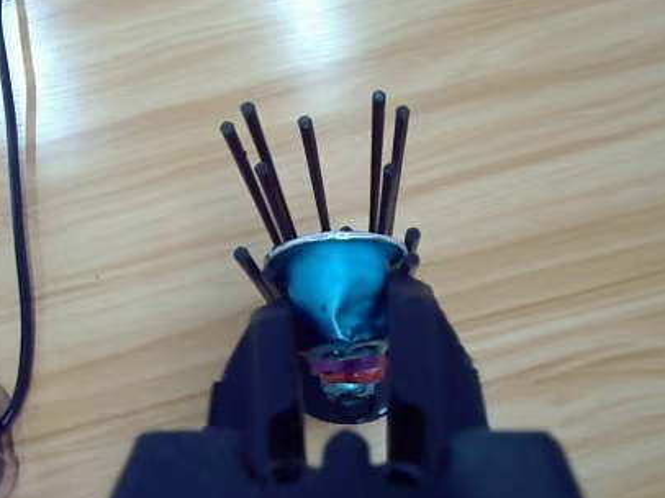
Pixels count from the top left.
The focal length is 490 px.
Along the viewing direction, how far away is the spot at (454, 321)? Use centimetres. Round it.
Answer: 31 cm
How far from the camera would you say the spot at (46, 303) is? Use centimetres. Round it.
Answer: 33 cm
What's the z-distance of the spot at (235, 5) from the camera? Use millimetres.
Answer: 408 mm
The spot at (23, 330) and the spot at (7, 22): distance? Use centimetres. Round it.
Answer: 26 cm
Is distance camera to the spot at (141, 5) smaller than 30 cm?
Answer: nope
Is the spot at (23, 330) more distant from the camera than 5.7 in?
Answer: yep
